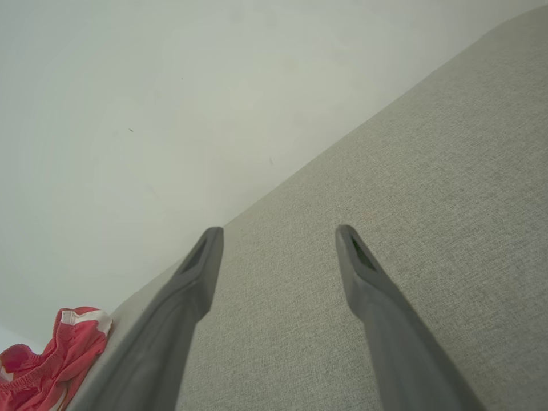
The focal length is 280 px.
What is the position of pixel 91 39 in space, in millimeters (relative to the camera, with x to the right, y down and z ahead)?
(-348, -316, 560)

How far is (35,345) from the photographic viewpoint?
101.9 cm

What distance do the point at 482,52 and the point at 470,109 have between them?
14.3 cm

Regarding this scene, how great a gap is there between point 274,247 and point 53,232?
749 mm

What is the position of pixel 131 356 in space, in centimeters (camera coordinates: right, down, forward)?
(-3.1, 3.3, 6.0)

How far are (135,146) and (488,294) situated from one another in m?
0.69

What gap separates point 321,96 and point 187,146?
1.016 ft

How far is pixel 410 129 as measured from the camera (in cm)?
31.7

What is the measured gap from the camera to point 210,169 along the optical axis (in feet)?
2.20

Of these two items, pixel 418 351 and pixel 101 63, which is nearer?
pixel 418 351

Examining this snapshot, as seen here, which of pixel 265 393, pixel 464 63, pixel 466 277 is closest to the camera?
pixel 466 277

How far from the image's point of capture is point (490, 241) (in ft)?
0.56

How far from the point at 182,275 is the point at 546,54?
38.0cm

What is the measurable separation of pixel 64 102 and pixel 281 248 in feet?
1.98

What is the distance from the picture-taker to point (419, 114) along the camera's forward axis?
328mm

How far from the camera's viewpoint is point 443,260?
18.2cm

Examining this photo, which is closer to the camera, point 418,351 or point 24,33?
point 418,351

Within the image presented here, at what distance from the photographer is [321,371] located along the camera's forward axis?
0.19 metres

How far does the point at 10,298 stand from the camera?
90.7 cm

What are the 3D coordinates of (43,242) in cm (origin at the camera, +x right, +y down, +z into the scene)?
(-64.5, 10.5, 79.4)

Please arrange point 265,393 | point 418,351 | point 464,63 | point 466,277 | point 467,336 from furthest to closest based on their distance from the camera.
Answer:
1. point 464,63
2. point 265,393
3. point 466,277
4. point 467,336
5. point 418,351

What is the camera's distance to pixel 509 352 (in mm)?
129

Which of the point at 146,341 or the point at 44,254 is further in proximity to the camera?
the point at 44,254
